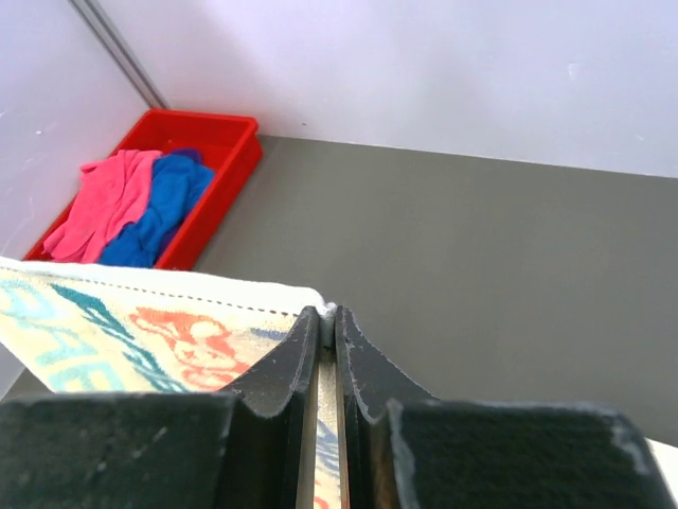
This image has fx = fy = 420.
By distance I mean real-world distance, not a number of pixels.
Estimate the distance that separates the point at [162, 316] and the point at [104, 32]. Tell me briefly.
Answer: My estimate is 79.7 cm.
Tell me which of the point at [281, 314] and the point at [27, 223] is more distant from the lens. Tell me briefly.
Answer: It's the point at [27, 223].
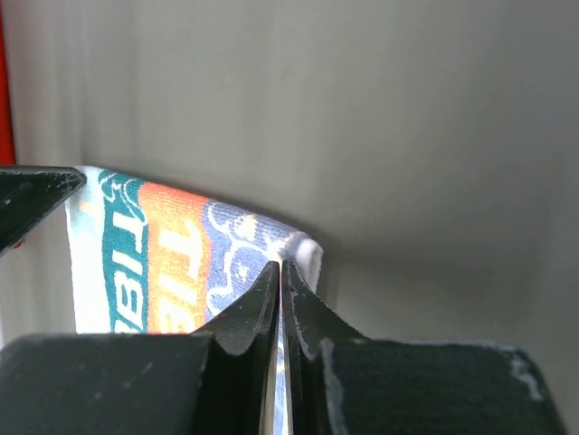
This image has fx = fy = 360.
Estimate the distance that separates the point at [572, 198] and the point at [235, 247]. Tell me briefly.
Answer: My estimate is 13.2 cm.
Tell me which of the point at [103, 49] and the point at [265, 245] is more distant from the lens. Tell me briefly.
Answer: It's the point at [103, 49].
